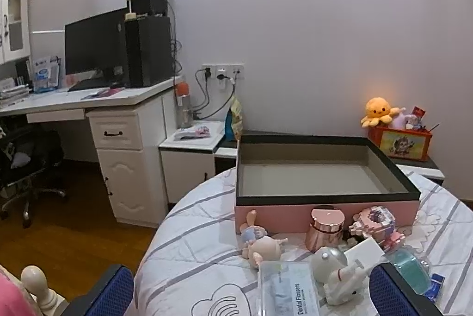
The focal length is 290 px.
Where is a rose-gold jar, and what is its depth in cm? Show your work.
Position in the image: (325, 233)
Opposite edges: (309, 228), (342, 233)
Apparent size = sqrt((342 - 309)^2 + (233 - 228)^2) = 33 px
True size ≈ 4.3 cm
Distance from the camera = focal length * true size / apparent size = 290 * 4.3 / 33 = 37.8 cm
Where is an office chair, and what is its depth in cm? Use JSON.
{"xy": [25, 166], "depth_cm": 138.1}
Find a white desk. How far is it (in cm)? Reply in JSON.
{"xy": [94, 101], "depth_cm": 117.7}
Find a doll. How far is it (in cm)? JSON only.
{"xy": [263, 244], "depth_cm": 33.1}
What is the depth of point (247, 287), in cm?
31.0
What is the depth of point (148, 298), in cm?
30.0
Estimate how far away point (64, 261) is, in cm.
122.9
